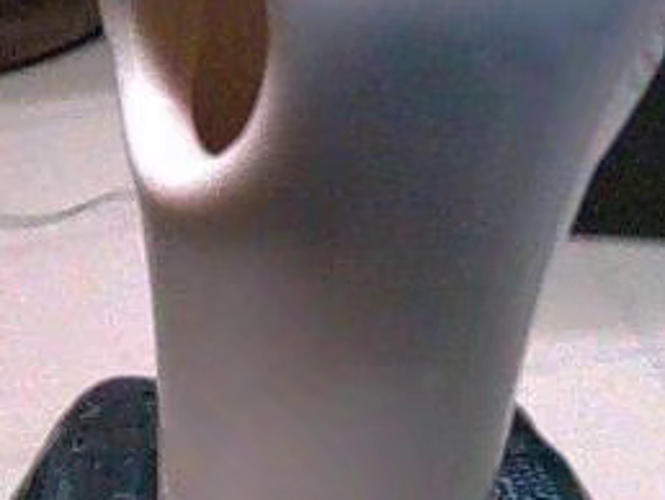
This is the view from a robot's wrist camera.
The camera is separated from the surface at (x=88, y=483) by 7 centimetres.
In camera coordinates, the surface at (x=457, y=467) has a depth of 6 centimetres.
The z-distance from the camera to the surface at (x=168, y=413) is 6 centimetres.
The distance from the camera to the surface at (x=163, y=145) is 6 centimetres.
